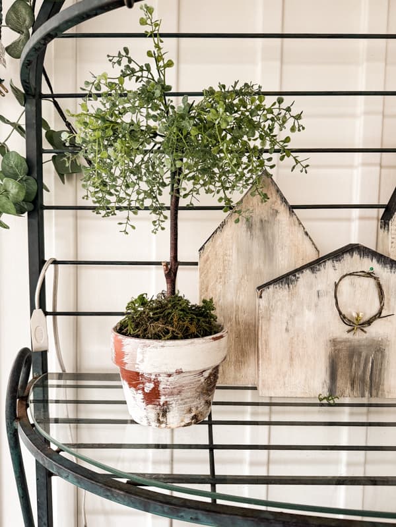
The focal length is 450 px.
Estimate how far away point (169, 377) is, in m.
0.640
